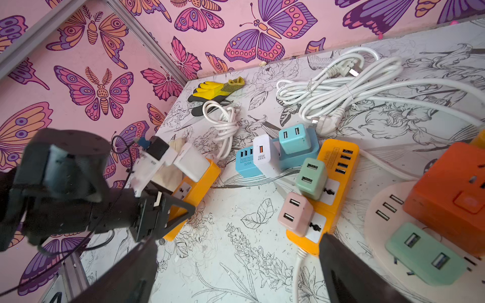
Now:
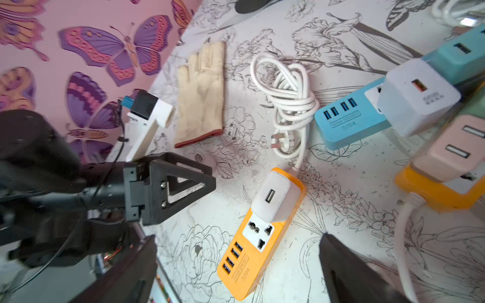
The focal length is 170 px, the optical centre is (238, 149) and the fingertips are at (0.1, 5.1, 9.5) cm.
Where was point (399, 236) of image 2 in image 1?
[294, 288]
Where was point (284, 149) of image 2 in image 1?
[224, 222]
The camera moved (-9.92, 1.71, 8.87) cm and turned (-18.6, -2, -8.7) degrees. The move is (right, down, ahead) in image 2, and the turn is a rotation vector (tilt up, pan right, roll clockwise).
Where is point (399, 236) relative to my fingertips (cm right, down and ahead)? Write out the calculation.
Same point in image 1: (294, 288)
Lens distortion: small
With the camera's turn undone = (294, 288) rotated by (18.6, 2, 8.7) degrees = (276, 220)
Disparity in x = 276 - 399 = -123 px
Pixels from centre = 276 - 238 = 38 px
Depth = (focal length · move right - pixels from centre · move ahead) / disparity = (170 · (-9.92) - 38 · 8.87) / (-123) = (-1686.4 - 337.06) / (-123) = -2023.46 / (-123) = 16.5 cm
Right of the camera ≈ 15.7 cm
Down from the camera ≈ 7.9 cm
From the fingertips = (right, down, depth) - fingertips = (15.7, 7.9, 16.5) - (0.1, 5.1, 9.5) = (15.6, 2.8, 7.0) cm
Would the fingertips close on that exact spot? no
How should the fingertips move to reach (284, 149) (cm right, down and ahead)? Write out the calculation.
Same point in image 1: (224, 222)
Lens distortion: small
With the camera's turn undone = (224, 222) rotated by (18.6, 2, 8.7) degrees = (225, 161)
Disparity in x = 225 - 284 = -59 px
Pixels from centre = 225 - 238 = -13 px
Depth = (focal length · move right - pixels from centre · move ahead) / disparity = (170 · (-9.92) - (-13) · 8.87) / (-59) = (-1686.4 - (-115.31)) / (-59) = -1571.09 / (-59) = 26.6 cm
Right of the camera = (x - centre x) · depth / focal length = (284 - 238) · 26.6 / 170 = 7.2 cm
Down from the camera = (y - centre y) · depth / focal length = (149 - 149) · 26.6 / 170 = 0.0 cm
From the fingertips = (right, down, depth) - fingertips = (7.2, 0.0, 26.6) - (0.1, 5.1, 9.5) = (7.1, -5.1, 17.1) cm
Would the fingertips close on that exact spot? no
